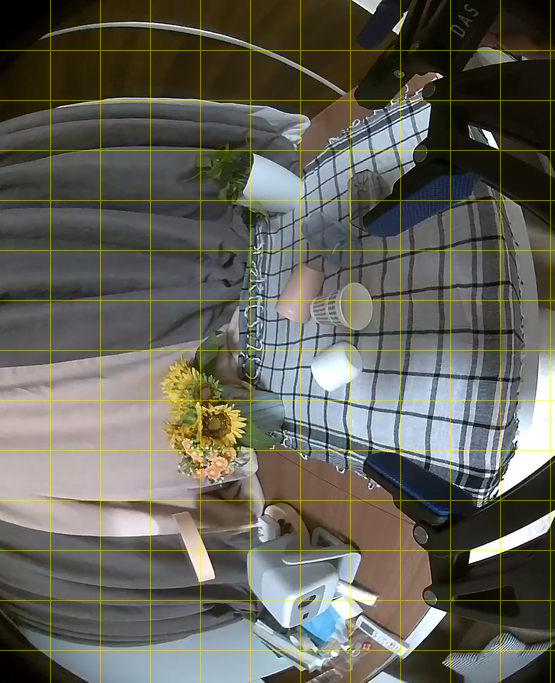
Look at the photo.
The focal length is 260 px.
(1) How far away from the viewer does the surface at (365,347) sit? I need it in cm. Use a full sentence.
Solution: The distance between the lens and the surface at (365,347) is 41.0 cm.
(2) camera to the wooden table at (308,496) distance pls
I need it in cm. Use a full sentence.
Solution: Seen from the camera, the wooden table at (308,496) lies at a depth of 51.1 cm.
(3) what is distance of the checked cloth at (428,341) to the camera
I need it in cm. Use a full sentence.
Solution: The camera sees the checked cloth at (428,341) at a depth of 31.4 cm.
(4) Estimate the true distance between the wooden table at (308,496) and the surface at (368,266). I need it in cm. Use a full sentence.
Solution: Going straight from the wooden table at (308,496) to the surface at (368,266) covers 48.7 cm.
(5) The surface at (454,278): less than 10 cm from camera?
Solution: no
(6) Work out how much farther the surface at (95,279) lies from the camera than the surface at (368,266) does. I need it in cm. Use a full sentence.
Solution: Compared with the surface at (368,266), the surface at (95,279) is farther from the lens by 6.2 cm.
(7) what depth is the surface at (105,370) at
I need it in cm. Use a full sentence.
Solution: The camera sees the surface at (105,370) at a depth of 52.4 cm.
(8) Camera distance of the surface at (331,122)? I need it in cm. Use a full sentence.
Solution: The distance between the lens and the surface at (331,122) is 48.8 cm.
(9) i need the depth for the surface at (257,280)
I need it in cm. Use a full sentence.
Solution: Along the camera's viewing axis, the surface at (257,280) is 69.8 cm out.
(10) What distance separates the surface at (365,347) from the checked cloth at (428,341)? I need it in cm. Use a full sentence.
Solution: The actual distance between the surface at (365,347) and the checked cloth at (428,341) is close to 11.4 cm.
